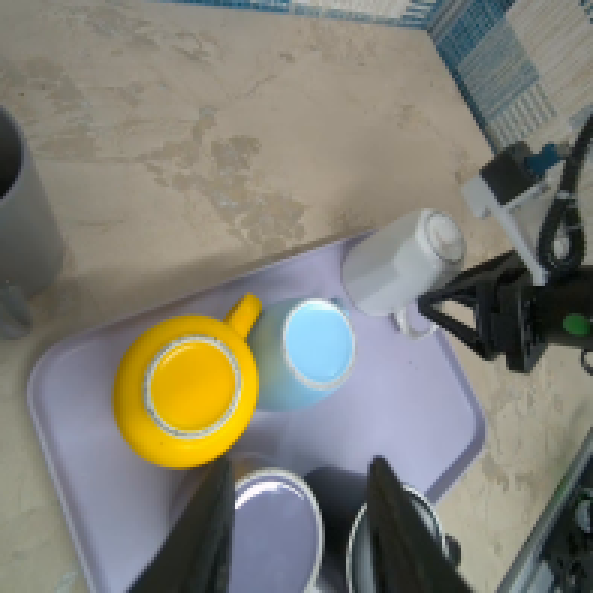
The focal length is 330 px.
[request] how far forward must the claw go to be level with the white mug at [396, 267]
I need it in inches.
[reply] Around 8.8in to go.
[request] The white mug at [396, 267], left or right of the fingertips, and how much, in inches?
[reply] It's 3.2in to the right.
